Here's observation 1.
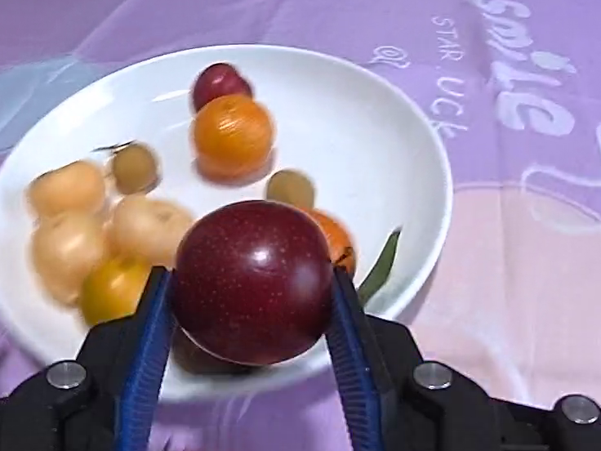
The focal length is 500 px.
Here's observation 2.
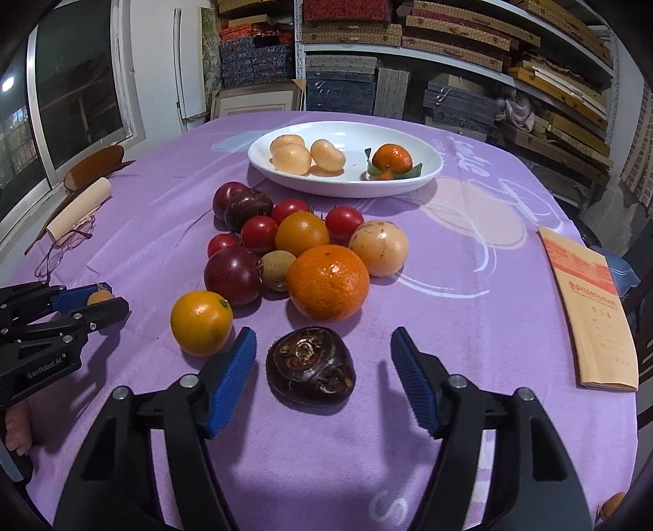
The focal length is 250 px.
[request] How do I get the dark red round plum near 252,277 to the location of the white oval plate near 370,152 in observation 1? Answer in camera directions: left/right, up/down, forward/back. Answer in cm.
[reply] 7 centimetres to the right, 3 centimetres up and 19 centimetres forward
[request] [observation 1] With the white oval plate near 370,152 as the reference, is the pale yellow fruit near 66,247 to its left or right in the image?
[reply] Left
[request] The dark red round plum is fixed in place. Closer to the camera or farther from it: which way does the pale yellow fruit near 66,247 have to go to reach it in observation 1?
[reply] Closer
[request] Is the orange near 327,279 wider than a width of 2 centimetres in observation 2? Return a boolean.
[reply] True
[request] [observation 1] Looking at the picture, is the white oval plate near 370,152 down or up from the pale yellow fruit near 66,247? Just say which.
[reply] Up
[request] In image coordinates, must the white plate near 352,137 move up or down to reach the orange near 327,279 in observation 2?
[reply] Down
